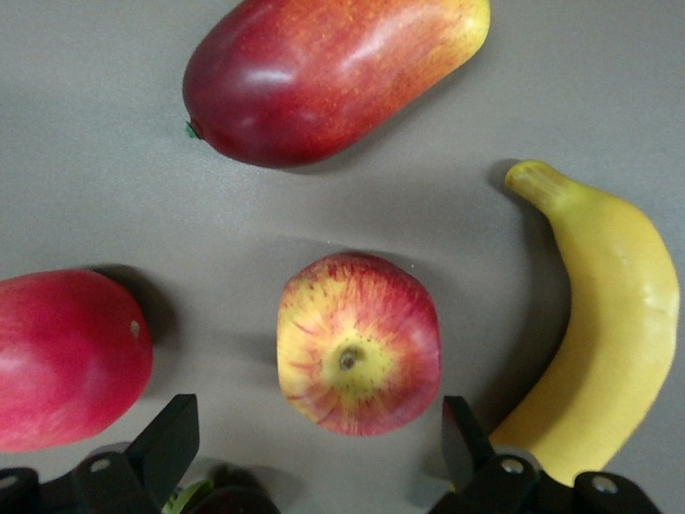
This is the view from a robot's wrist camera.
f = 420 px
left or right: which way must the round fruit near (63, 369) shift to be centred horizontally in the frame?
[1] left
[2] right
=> 2
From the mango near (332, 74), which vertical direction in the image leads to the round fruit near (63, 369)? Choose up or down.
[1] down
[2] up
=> 1
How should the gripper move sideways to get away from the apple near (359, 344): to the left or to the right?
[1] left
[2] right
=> 1
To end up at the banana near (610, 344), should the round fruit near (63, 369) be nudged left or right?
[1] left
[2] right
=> 2
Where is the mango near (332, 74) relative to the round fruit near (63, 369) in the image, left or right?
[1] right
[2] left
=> 1
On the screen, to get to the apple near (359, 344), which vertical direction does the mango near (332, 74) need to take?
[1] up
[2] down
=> 2
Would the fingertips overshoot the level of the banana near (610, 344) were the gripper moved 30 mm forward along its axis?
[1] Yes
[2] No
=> 1
